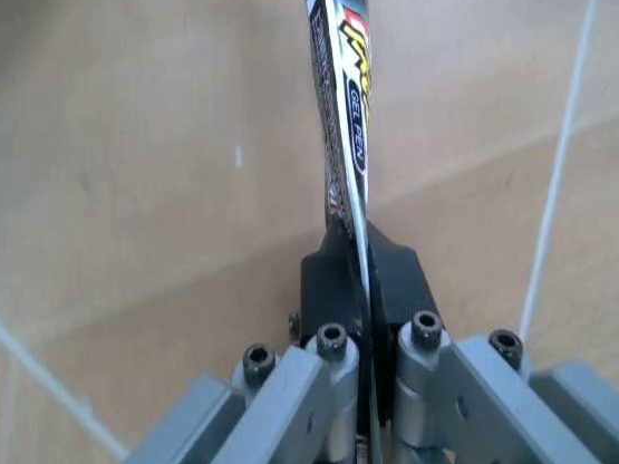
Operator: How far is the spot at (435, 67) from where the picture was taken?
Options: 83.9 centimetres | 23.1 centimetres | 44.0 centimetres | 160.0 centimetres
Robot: 23.1 centimetres
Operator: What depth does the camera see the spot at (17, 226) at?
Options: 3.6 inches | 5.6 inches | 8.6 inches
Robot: 8.6 inches
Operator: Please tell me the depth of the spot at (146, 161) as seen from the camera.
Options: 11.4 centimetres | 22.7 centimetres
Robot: 22.7 centimetres
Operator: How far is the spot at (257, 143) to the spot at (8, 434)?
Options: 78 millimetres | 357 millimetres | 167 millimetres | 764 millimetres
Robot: 167 millimetres
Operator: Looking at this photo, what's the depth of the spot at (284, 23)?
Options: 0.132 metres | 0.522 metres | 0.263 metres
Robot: 0.263 metres
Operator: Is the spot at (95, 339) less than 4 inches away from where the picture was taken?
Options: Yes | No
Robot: No
